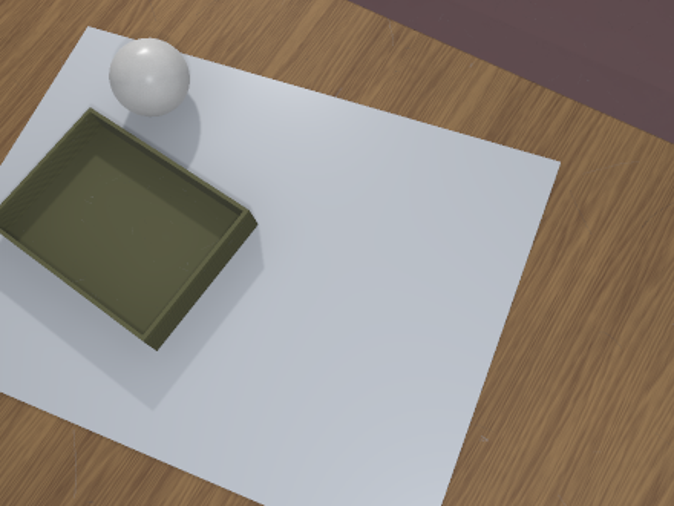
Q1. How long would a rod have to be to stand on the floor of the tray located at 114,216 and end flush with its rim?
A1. 22 millimetres

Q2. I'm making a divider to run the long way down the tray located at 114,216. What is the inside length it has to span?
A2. 148 millimetres

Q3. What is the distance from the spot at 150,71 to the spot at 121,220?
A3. 107 millimetres

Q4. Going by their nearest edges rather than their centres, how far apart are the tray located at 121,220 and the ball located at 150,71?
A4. 13 millimetres

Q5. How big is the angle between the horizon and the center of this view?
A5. 66°

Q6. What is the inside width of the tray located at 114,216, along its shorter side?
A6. 103 millimetres

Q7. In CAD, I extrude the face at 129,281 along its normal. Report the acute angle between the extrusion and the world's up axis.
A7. 0°

